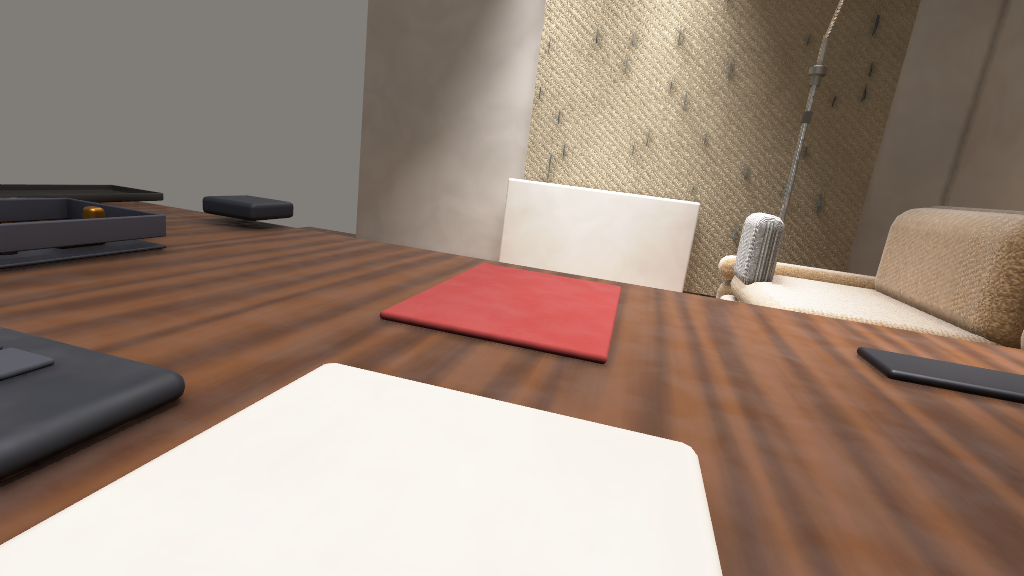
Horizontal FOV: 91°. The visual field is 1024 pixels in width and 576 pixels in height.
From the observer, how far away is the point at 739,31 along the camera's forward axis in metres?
3.575

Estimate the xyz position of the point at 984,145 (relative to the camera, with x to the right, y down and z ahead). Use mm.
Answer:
(3015, -909, 3205)

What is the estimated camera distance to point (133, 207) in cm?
86.4

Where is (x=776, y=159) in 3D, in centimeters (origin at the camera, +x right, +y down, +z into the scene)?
(193.4, -94.0, 367.2)

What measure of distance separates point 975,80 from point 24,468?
15.703ft

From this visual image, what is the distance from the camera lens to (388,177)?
4.522 m

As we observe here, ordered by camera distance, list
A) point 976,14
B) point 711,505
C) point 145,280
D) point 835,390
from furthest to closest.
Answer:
point 976,14 → point 145,280 → point 835,390 → point 711,505

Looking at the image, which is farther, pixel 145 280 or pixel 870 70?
pixel 870 70

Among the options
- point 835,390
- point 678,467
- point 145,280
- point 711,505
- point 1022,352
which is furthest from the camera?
point 1022,352

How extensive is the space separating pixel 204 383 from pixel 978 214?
252.4cm

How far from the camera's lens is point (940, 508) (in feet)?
0.846

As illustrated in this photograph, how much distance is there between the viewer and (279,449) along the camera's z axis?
0.190m

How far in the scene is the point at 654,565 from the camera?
155mm

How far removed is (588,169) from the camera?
401.2 cm

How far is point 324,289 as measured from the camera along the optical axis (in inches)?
20.20

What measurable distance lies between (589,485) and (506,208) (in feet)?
13.060

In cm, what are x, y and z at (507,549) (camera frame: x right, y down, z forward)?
(-0.1, 8.0, 15.4)

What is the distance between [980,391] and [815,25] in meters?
3.945

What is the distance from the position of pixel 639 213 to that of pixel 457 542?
12.755 ft

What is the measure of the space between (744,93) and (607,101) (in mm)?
978

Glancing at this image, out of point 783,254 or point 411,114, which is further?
point 411,114

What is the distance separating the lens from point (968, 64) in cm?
334.8

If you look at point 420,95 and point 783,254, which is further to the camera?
point 420,95
